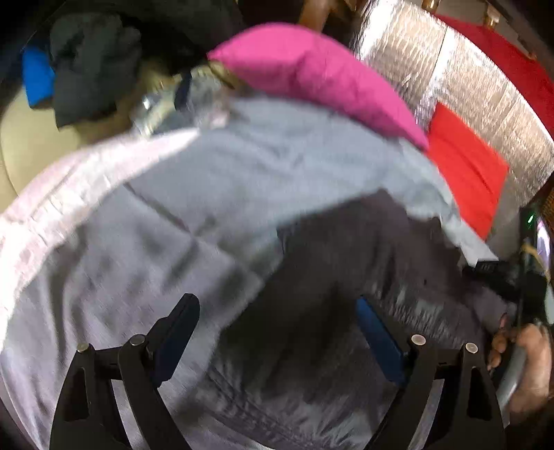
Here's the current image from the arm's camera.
Input: Which of the spot at (x=407, y=110) and the spot at (x=117, y=195) is at the front, depth-wise?
Output: the spot at (x=117, y=195)
Input: Looking at this photo, would you say the spot at (x=206, y=119) is nearer to the camera than the spot at (x=429, y=127)?
Output: yes
Input: Find the distance between the spot at (x=105, y=306) and the spot at (x=117, y=195). A rough figure will do.
Output: 6 inches
Input: Please report the distance between the lens and the spot at (x=130, y=87). A rough figure will do.
Output: 8 inches
Input: Checking: how far is the spot at (x=247, y=117) from my camera right now? A rough figure will do.
Output: 14 inches
Input: Distance of the spot at (x=105, y=306) from the lens? A rough figure will do.
Output: 5 inches
